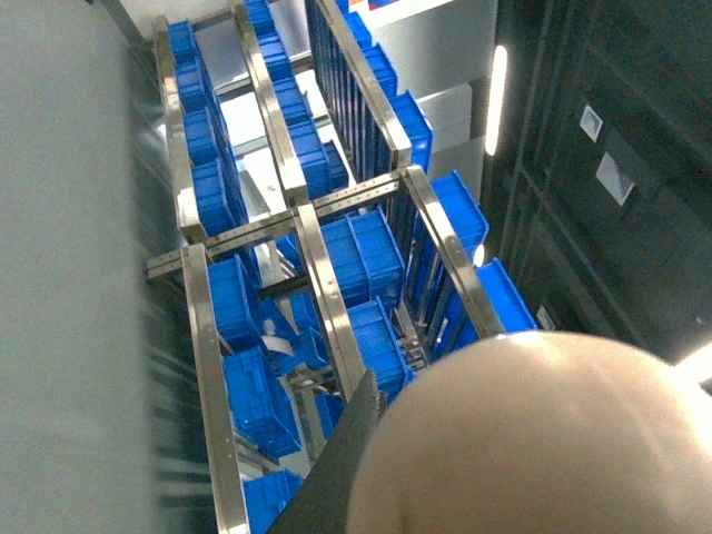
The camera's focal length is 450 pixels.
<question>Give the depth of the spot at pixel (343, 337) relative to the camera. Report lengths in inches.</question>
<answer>69.4 inches.</answer>
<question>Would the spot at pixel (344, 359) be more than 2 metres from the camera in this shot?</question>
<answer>No.</answer>
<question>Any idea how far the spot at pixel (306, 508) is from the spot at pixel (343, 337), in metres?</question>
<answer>1.700 metres.</answer>
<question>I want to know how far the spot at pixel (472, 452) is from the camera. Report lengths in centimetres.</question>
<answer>6.6 centimetres.</answer>
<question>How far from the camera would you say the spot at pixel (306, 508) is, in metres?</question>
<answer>0.076 metres.</answer>
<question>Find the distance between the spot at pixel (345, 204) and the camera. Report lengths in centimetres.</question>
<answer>223.7 centimetres.</answer>
